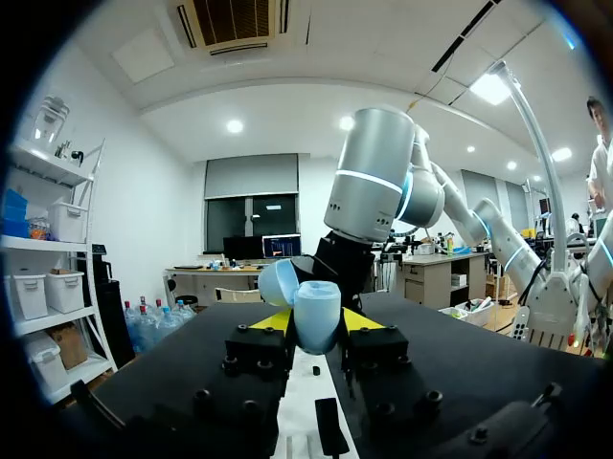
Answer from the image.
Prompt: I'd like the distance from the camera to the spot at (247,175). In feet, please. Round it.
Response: 10

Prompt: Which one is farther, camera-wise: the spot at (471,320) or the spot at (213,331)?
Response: spot at (471,320)

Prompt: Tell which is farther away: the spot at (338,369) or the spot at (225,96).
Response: spot at (225,96)

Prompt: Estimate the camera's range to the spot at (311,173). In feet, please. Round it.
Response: 10

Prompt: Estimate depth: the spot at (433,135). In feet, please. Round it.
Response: 7

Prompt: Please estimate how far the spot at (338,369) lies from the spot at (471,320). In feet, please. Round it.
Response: 6

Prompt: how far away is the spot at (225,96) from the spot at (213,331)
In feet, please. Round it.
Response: 7

